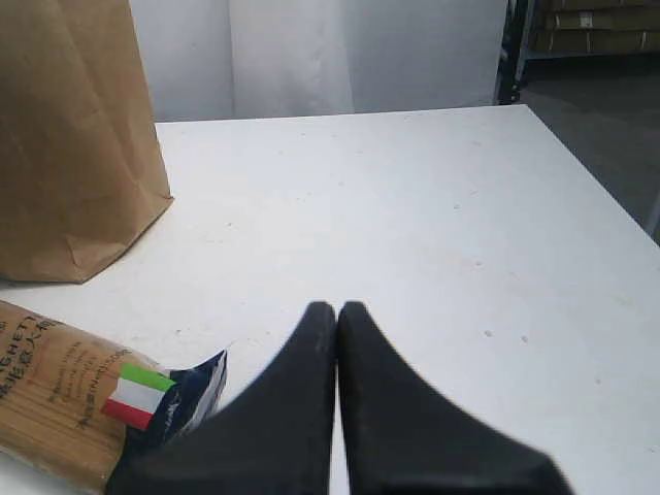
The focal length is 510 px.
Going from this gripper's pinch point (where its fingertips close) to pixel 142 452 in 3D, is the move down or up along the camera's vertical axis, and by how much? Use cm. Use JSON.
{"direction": "down", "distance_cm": 7.8}

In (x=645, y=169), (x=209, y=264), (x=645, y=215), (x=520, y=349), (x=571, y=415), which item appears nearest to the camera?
(x=571, y=415)

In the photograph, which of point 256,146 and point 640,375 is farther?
point 256,146

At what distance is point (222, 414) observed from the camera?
2.79 inches

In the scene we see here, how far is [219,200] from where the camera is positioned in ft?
1.682

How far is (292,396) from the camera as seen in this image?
0.075m

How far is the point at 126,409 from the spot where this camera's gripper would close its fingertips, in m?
0.189

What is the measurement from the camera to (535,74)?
2.826 m

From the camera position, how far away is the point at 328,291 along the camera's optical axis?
395 mm

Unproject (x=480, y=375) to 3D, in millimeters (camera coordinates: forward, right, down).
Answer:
(324, 96, 95)

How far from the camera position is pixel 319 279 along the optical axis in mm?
406

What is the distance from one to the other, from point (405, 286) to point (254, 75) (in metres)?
0.468

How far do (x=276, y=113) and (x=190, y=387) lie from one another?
55.3 cm

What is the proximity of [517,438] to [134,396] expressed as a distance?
21.0cm

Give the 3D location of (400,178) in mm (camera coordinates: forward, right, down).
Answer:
(536, 76, -50)

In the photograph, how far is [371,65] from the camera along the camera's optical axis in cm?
81.2

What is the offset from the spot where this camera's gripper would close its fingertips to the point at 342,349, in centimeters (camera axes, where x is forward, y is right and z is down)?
(-2.5, 0.1, -1.1)

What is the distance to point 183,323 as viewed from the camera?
1.223 ft

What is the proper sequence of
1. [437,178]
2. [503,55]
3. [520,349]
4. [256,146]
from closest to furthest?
1. [520,349]
2. [437,178]
3. [256,146]
4. [503,55]

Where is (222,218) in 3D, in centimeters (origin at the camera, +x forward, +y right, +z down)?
(48.6, -10.2, -0.8)

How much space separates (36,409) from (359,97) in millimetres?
670

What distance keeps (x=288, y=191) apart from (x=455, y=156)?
19.5 cm

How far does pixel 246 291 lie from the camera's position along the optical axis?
399mm

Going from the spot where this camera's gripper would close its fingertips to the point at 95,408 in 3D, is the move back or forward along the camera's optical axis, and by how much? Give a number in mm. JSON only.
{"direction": "forward", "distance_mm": 151}

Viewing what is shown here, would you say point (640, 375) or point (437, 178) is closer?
point (640, 375)

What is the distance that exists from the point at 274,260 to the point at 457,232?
16.3 cm
